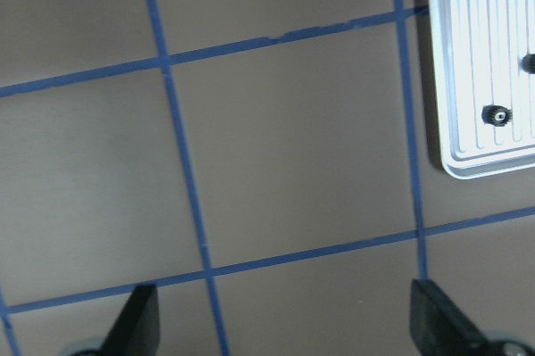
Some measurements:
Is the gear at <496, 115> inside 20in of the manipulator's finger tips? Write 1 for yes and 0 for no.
1
